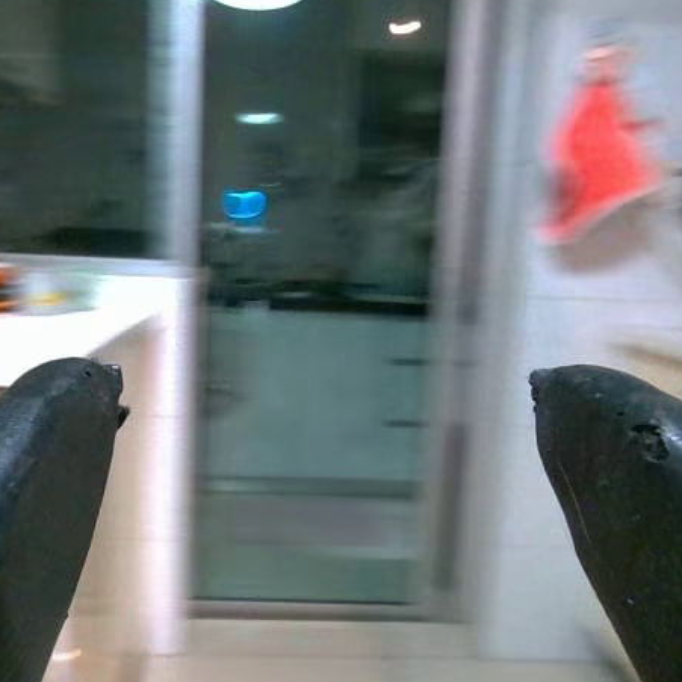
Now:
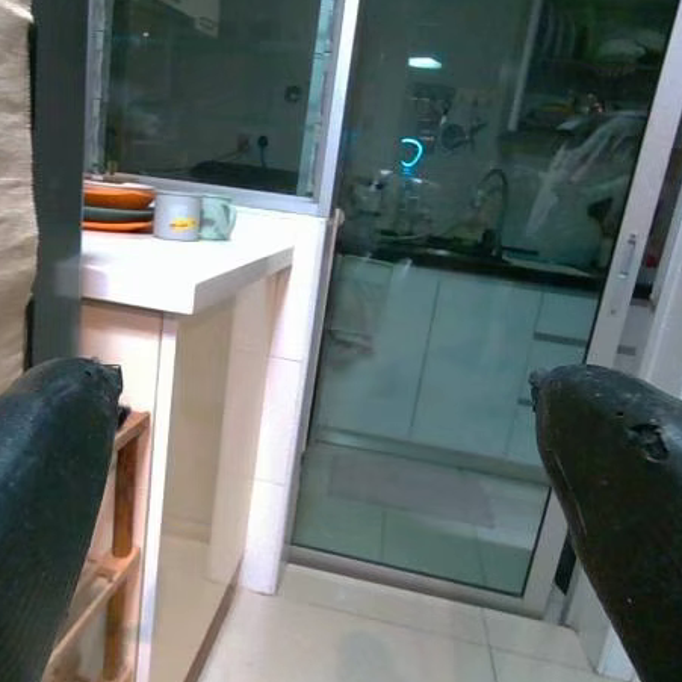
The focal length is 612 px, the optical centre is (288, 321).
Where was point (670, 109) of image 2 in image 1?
[468, 158]
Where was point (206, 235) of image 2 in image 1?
[76, 306]
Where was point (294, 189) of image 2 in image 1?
[151, 250]
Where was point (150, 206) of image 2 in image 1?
[14, 284]
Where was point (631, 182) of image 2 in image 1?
[447, 220]
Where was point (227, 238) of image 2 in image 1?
[97, 306]
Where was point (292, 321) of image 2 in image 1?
[165, 378]
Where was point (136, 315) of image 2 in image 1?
hidden
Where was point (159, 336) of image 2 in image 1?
hidden
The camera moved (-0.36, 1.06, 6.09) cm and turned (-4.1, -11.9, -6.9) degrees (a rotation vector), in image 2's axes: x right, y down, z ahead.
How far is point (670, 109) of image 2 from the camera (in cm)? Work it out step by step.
Same point in image 1: (468, 158)
Lens distortion: small
Corrected for the turn = (468, 158) rotated by (4.1, 11.9, 6.9) degrees = (647, 126)
Parallax in x = 647 - 670 = -23 px
Pixels from centre = 647 - 288 = 359 px
Depth = (focal length * move right - pixels from centre * move ahead) / parallax = (612 * (-0.36) - 359 * 6.09) / (-23) = (-220.32 - 2186.31) / (-23) = -2406.63 / (-23) = 104.6 cm
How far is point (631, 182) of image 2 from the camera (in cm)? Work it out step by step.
Same point in image 1: (447, 220)
Lens distortion: small
Corrected for the turn = (447, 220) rotated by (4.1, 11.9, 6.9) degrees = (611, 194)
Parallax in x = 611 - 631 = -20 px
Pixels from centre = 611 - 288 = 323 px
Depth = (focal length * move right - pixels from centre * move ahead) / parallax = (612 * (-0.36) - 323 * 6.09) / (-20) = (-220.32 - 1967.07) / (-20) = -2187.39 / (-20) = 109.4 cm
